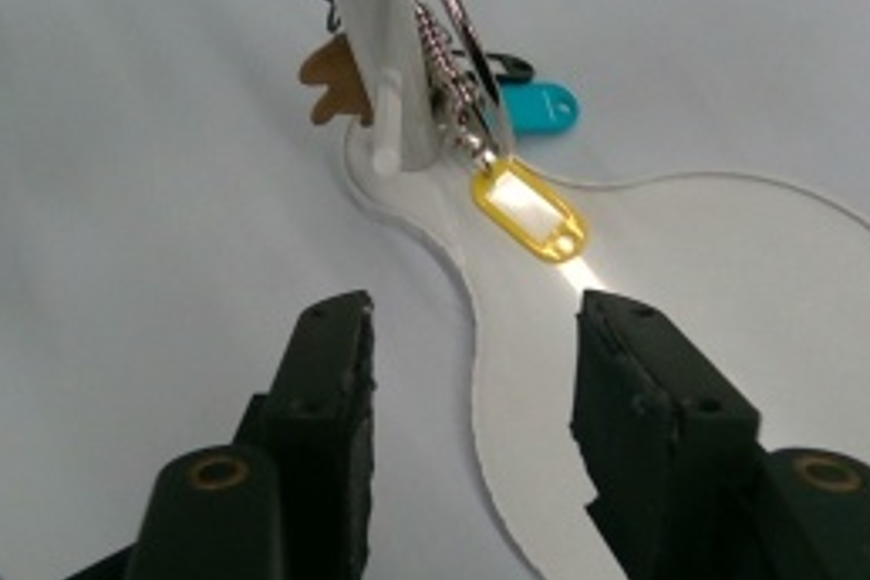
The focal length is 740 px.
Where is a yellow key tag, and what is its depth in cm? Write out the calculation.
Pixel: (527, 210)
Opposite edges: (483, 168), (578, 253)
Span in pixels = √((578 − 483)² + (253 − 168)²) = 127 px
Real span ≈ 4.9 cm
Distance from the camera = focal length × real span / span in pixels = 740 × 4.9 / 127 = 28.6 cm
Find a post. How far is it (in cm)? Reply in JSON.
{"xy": [372, 21], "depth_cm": 19.0}
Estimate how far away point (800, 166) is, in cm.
27.6
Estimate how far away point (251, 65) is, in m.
0.315
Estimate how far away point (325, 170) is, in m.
0.301
